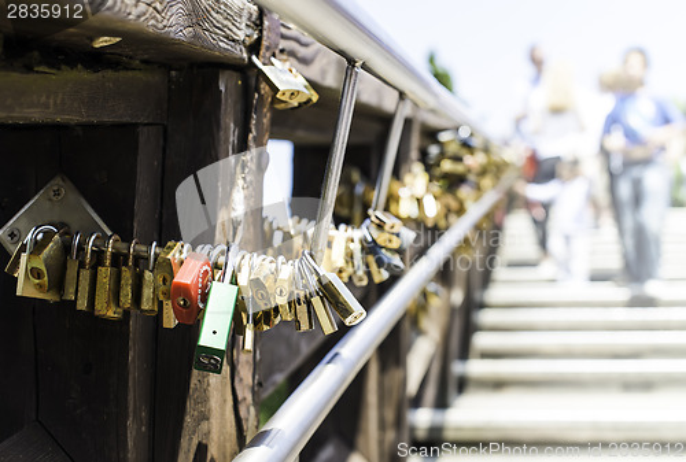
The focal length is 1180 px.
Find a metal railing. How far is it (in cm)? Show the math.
Location: (358, 347)
Edges: (257, 459), (509, 174)
Apparent size = √((509 - 257)² + (459 - 174)²) = 380 px
Actual size ≈ 78.9 cm
Depth = focal length × actual size / apparent size = 1180 × 78.9 / 380 = 245.0 cm
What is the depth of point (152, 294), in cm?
215.1
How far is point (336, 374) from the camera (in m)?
2.427
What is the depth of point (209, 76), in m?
2.357
